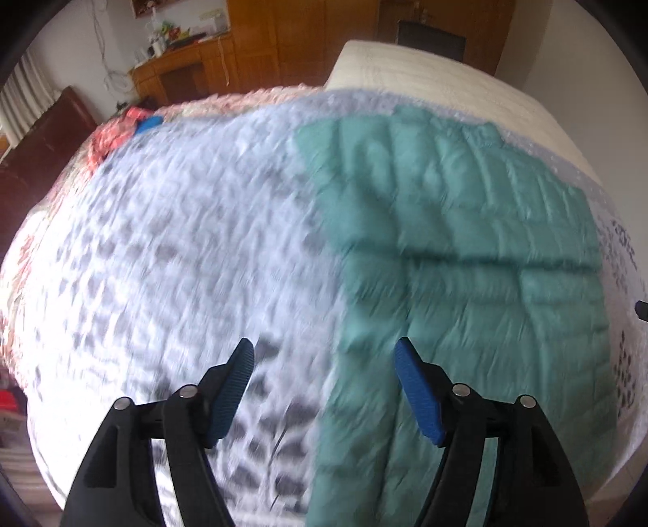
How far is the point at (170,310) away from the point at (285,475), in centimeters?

16.6 centimeters

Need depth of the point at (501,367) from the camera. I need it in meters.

0.166 meters

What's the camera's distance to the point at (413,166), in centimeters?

21.0 centimeters

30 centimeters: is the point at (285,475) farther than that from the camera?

No

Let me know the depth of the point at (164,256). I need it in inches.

7.3 inches

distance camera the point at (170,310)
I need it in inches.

7.2 inches

